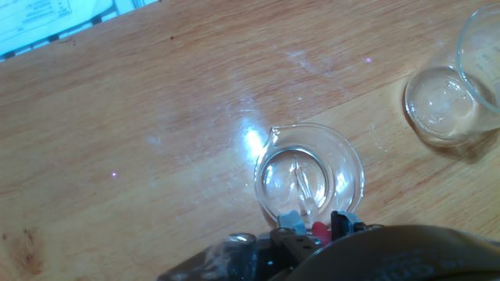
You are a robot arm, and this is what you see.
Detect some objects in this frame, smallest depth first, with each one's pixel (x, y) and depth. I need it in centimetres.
1. clear glass beaker: [312, 171]; 31.3 cm
2. clear glass beaker: [455, 96]; 32.5 cm

